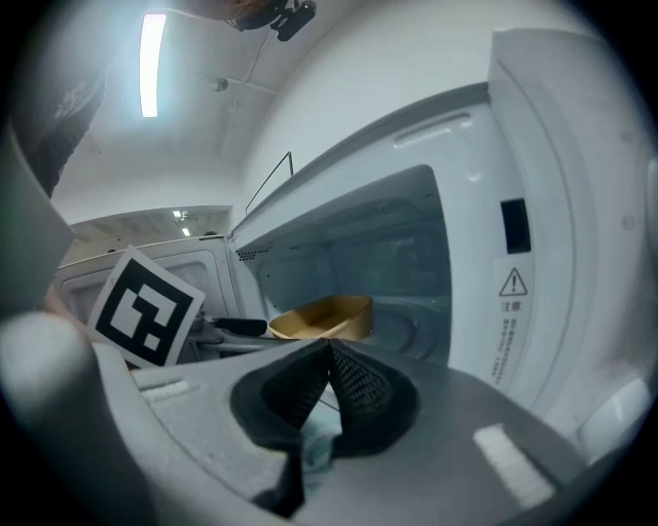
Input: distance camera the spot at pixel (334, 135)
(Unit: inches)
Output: 33.6 in
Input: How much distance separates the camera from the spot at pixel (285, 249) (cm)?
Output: 33.8 cm
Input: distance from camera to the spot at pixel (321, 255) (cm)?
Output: 43.1 cm
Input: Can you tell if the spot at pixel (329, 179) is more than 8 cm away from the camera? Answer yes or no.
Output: yes
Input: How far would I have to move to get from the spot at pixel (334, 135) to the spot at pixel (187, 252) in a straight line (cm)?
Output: 108.0 cm
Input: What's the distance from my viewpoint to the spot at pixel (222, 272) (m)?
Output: 0.234 m
